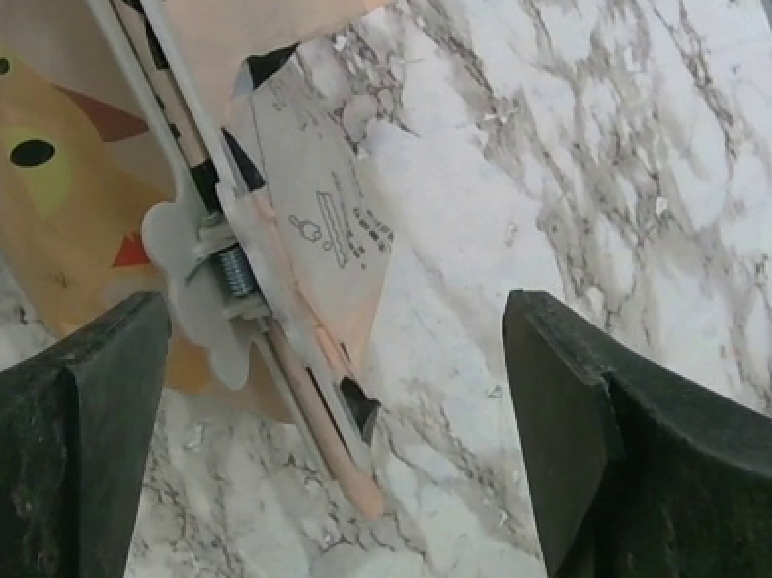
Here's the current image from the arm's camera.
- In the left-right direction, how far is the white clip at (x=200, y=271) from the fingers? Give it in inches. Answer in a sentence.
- For the fingers to line up with the white clip at (x=200, y=271), the hand should shift 1.2 in left.
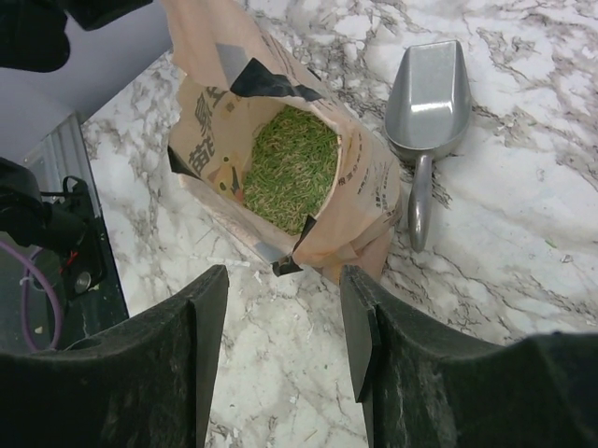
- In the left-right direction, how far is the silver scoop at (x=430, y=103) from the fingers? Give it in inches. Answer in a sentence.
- For the fingers to line up with the silver scoop at (x=430, y=103), the hand should shift 5.9 in right.
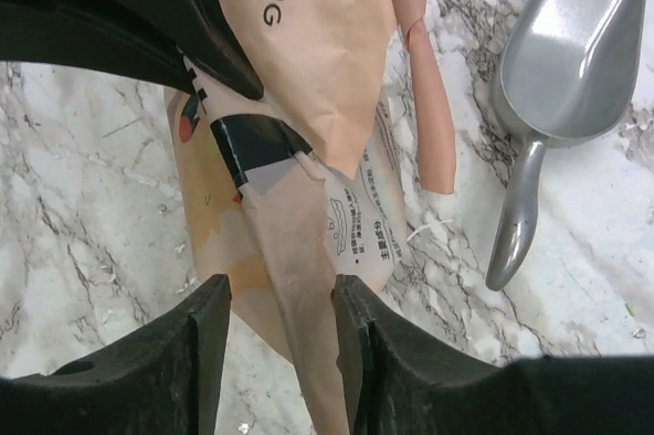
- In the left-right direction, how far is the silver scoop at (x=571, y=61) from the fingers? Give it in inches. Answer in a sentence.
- For the fingers to line up with the silver scoop at (x=571, y=61), the hand should shift 7.7 in right.
